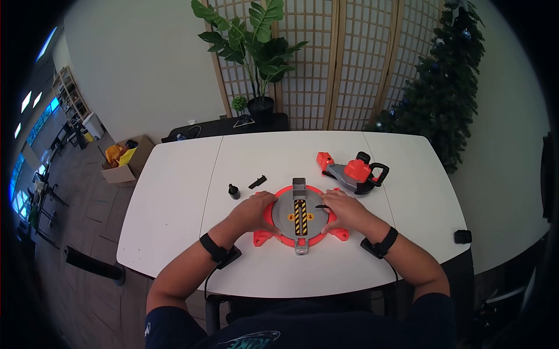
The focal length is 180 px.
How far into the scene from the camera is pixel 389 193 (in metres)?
0.530

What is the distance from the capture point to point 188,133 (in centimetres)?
120.0

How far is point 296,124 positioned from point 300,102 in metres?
0.197

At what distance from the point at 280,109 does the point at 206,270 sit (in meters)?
1.227

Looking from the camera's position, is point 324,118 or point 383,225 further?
point 324,118

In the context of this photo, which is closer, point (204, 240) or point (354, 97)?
point (204, 240)

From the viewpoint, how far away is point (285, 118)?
124.4 centimetres

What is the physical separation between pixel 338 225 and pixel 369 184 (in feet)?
0.619

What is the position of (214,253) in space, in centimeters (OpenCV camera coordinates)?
(-14.0, 15.5, 32.0)

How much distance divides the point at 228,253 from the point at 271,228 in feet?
0.403

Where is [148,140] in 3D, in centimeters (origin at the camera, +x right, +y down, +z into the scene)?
(-136.2, -36.9, 140.0)

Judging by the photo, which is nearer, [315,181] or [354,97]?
[315,181]

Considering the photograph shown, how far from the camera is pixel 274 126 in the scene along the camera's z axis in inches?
48.80

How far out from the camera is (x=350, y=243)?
1.474ft

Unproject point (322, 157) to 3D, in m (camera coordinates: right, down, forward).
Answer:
(0.128, -0.064, 0.567)

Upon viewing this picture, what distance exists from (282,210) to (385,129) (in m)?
0.998

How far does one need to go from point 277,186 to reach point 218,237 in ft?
0.913

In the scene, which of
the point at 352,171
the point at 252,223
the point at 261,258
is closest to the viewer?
the point at 252,223

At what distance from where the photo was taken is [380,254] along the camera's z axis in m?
0.333

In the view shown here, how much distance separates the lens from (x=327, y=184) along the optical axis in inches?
21.58

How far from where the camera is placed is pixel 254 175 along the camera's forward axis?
1.935 ft

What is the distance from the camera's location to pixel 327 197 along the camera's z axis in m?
0.446

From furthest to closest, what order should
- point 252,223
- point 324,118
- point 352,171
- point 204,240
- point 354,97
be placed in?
point 324,118 > point 354,97 > point 352,171 > point 252,223 > point 204,240
